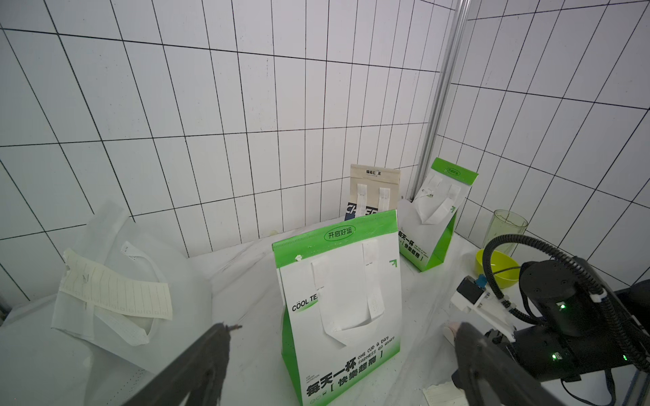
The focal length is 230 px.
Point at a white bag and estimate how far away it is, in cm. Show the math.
Location: (427, 216)
Endpoints: (409, 260), (448, 162)
Apparent size = sqrt((448 - 409)**2 + (260 - 162)**2) = 105 px
Real size ~ 26.1 cm
Depth = focal length * real size / apparent size = 230 * 26.1 / 105 = 57.2 cm
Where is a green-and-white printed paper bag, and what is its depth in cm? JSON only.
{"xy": [337, 264], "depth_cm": 32.2}
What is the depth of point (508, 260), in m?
0.63
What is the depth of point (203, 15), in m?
0.44
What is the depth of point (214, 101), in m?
0.51
